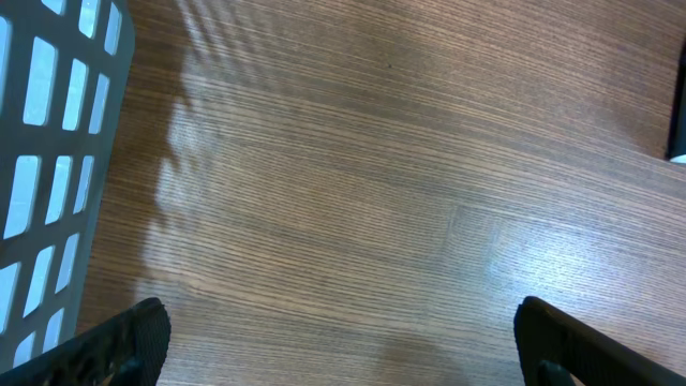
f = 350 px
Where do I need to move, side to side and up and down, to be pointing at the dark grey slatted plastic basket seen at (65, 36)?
left 10.7cm and up 6.8cm
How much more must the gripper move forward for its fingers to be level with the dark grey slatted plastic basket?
7.4cm
